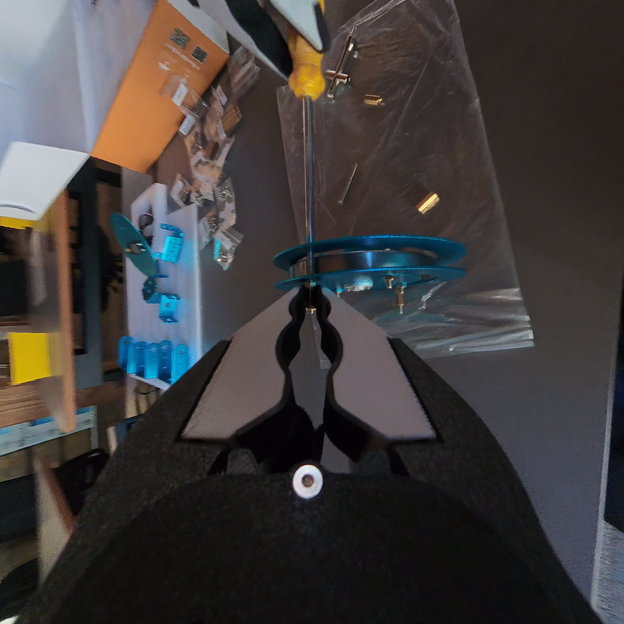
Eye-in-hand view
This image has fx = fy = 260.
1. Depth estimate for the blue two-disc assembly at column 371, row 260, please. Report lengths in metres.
It's roughly 0.129 m from the lens.
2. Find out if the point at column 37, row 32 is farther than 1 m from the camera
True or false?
False
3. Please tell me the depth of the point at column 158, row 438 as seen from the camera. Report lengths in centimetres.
About 6.3 cm from the camera.
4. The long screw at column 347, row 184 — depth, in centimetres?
It's 24.6 cm away.
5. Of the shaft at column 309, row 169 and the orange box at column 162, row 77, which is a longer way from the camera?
The orange box is farther.
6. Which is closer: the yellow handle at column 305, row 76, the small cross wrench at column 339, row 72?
It's the yellow handle.
